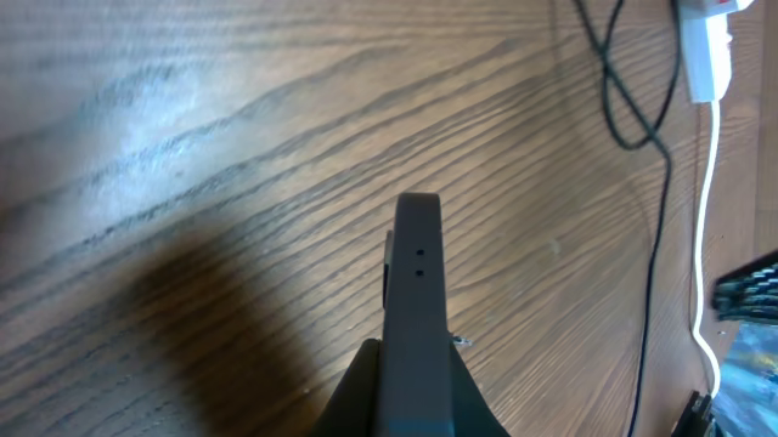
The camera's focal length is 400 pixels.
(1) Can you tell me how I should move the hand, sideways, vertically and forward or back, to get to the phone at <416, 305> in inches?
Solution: Right: 0.3 inches, up: 0.7 inches and back: 0.1 inches.
